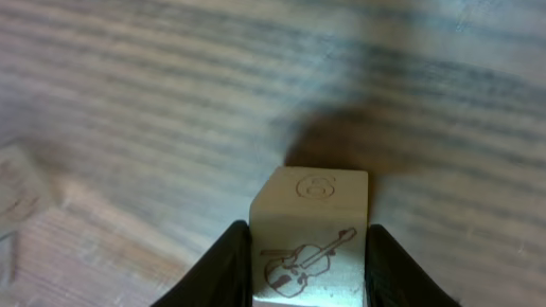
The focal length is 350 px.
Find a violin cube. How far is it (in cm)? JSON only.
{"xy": [310, 204], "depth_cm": 9.2}
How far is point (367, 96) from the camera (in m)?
0.109
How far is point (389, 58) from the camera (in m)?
0.105
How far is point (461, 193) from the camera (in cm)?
11.2
